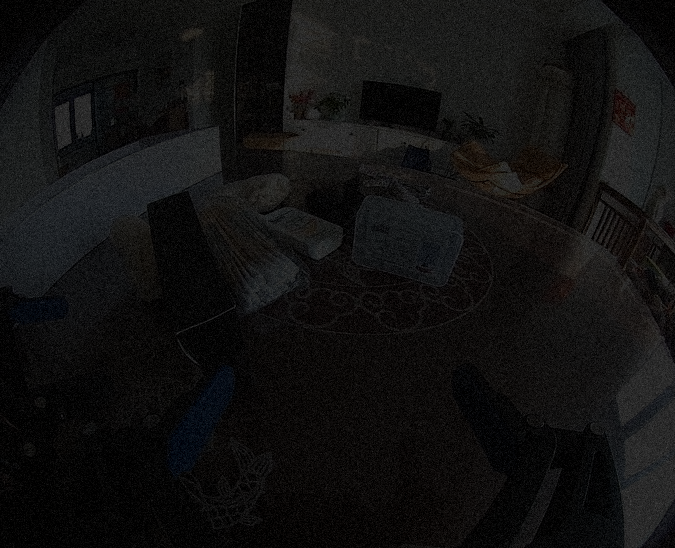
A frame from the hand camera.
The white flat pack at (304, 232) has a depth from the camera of 24.9 cm.
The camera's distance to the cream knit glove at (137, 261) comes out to 15.6 cm.
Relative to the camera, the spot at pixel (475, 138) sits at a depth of 216.4 cm.
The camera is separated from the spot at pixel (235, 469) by 10.4 cm.
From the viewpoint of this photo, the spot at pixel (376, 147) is 252.8 cm away.
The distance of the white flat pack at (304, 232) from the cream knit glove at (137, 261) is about 15.7 cm.
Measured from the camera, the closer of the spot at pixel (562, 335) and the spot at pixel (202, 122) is the spot at pixel (562, 335).
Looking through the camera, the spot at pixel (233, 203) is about 22.6 cm away.
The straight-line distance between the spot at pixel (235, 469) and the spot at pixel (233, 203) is 22.1 cm.
